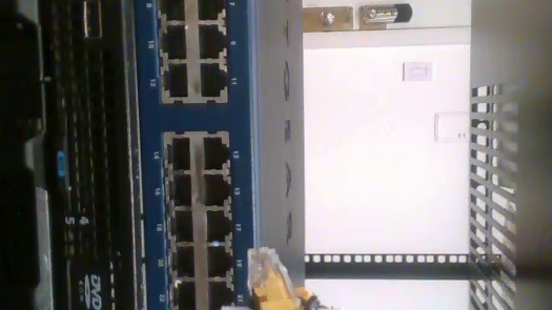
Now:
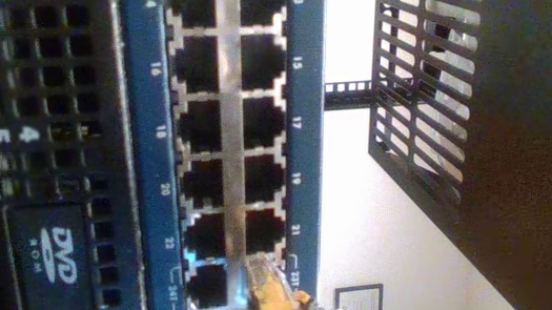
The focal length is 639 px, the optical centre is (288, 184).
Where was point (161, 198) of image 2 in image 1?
[157, 268]
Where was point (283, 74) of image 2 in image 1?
[230, 196]
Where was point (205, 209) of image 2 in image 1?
[184, 278]
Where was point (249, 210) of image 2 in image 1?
[211, 281]
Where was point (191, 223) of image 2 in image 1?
[175, 286]
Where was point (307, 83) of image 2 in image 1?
[244, 203]
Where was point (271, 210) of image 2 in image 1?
[224, 283]
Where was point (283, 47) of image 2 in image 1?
[229, 181]
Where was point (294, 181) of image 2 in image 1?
[239, 264]
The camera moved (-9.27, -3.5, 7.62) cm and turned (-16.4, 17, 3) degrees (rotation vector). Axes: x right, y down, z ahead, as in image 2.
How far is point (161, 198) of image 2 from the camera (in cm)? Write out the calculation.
Match in image 1: (157, 268)
Lens distortion: small
Without the rotation = (157, 268) rotated by (16.4, -17, -3) degrees = (-62, 95)
Disparity in x = -62 - 161 = -223 px
Pixels from centre = -62 - 288 = -350 px
Depth = (focal length × move right - pixels from centre × move ahead) / disparity = (639 × (-9.27) - (-350) × 7.62) / (-223) = (-5923.53 - (-2667)) / (-223) = -3256.53 / (-223) = 14.6 cm
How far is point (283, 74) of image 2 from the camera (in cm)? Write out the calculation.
Match in image 1: (230, 196)
Lens distortion: small
Without the rotation = (230, 196) rotated by (16.4, -17, -3) degrees = (15, 10)
Disparity in x = 15 - 283 = -268 px
Pixels from centre = 15 - 288 = -273 px
Depth = (focal length × move right - pixels from centre × move ahead) / disparity = (639 × (-9.27) - (-273) × 7.62) / (-268) = (-5923.53 - (-2080.26)) / (-268) = -3843.27 / (-268) = 14.3 cm
